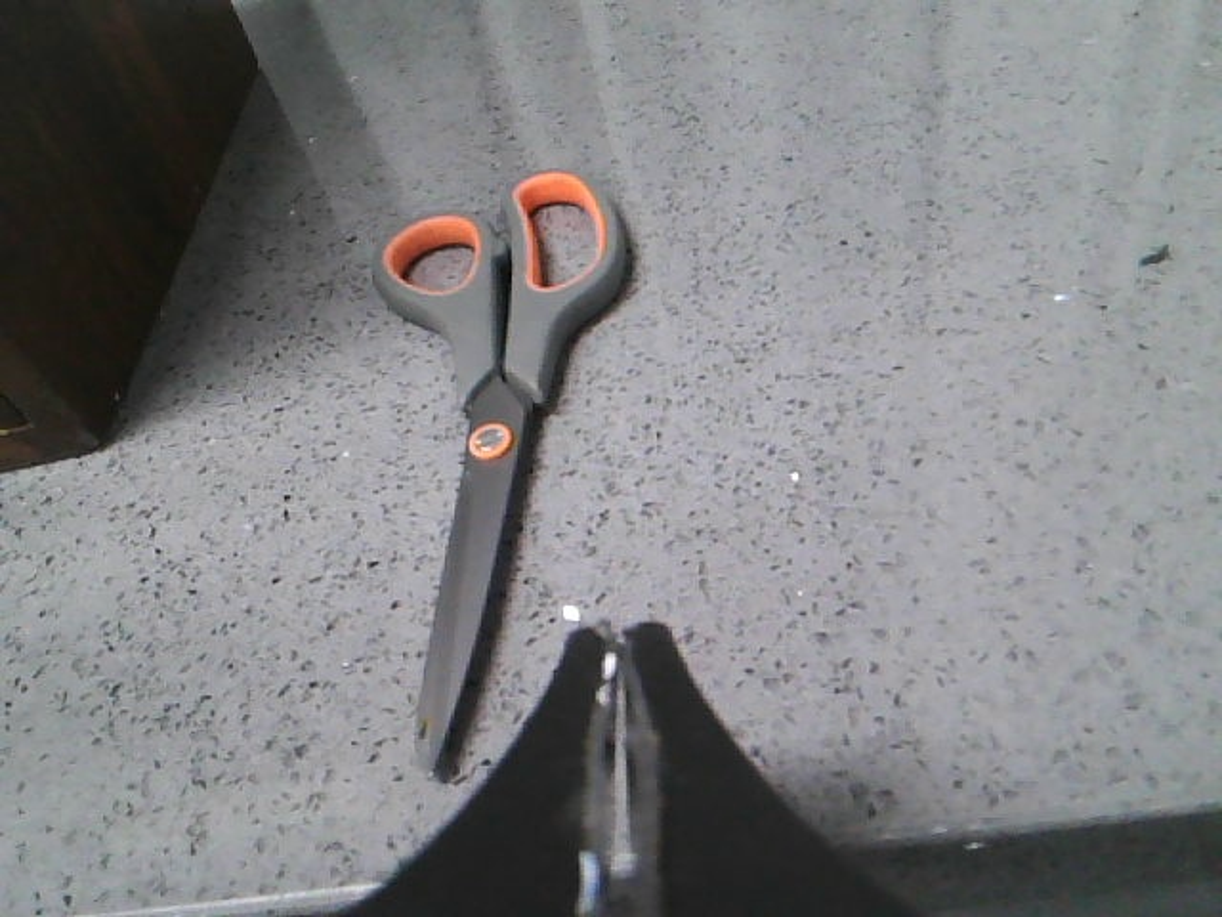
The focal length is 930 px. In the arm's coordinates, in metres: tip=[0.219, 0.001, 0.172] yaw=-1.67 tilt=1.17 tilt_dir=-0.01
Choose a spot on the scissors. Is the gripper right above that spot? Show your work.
Scissors: pixel (506, 323)
Spot straight below the gripper: (704, 883)
Gap right in the image ≈ -0.040 m
Gap up in the image ≈ 0.154 m
Image right, in the arm's axes = (cos(yaw), sin(yaw)) = (cos(-1.67), sin(-1.67)) = (-0.099, -0.995)
Image up, in the arm's axes = (-sin(yaw), cos(yaw)) = (0.995, -0.099)
Move = gap right · image right + gap up · image up = -0.040 · (-0.099, -0.995) + 0.154 · (0.995, -0.099) = (0.157, 0.025) m
New position = tip + move = (0.219, 0.001) + (0.157, 0.025) = (0.376, 0.026) m
Length of the move = √(0.157² + 0.025²) = 0.159 m
Lined up (within 0.02 m)? 0.159 ≥ 0.02, so no
